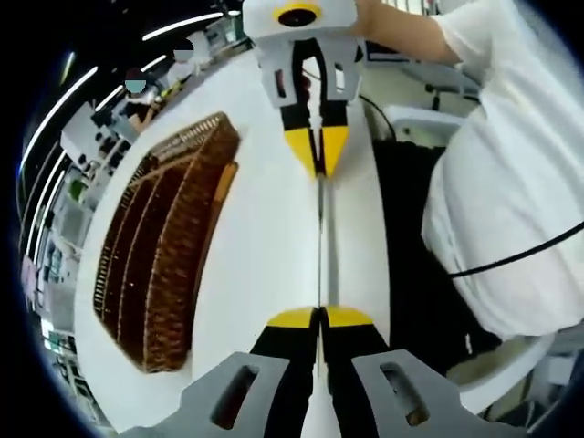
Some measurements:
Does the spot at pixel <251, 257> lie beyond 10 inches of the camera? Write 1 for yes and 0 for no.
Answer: 0
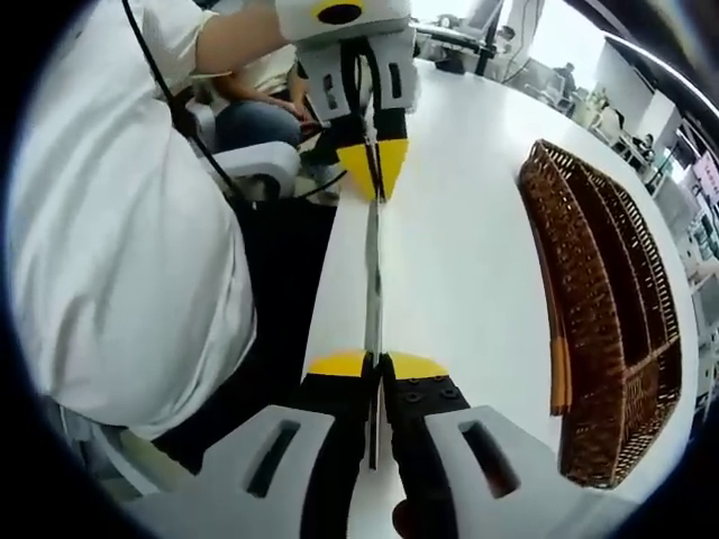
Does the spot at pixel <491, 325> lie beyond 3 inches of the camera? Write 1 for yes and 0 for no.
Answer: 1
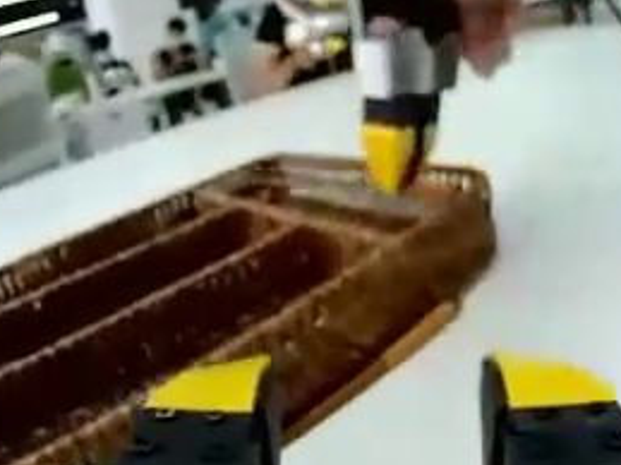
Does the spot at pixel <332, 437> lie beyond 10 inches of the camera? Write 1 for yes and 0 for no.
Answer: 0
